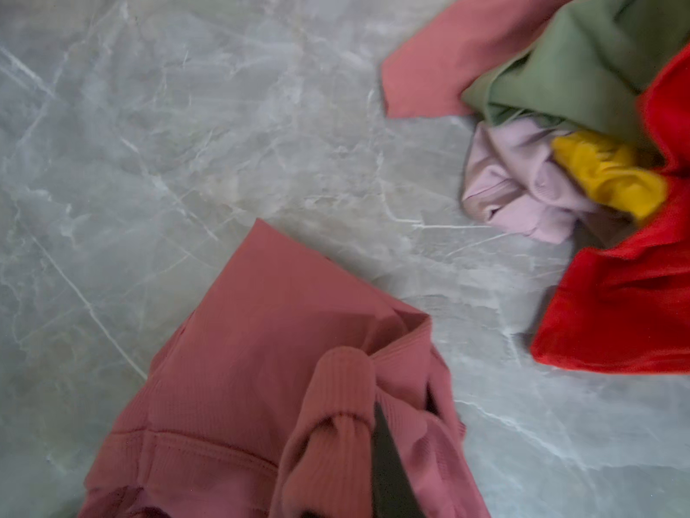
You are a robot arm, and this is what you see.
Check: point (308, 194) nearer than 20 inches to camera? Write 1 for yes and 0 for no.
1
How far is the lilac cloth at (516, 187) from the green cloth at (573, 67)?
around 3.0 inches
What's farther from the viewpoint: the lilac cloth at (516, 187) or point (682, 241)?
the lilac cloth at (516, 187)
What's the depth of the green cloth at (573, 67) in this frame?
around 7.1 inches
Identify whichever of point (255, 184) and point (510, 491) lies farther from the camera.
point (255, 184)
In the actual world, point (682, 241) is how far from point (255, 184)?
around 10.8 inches
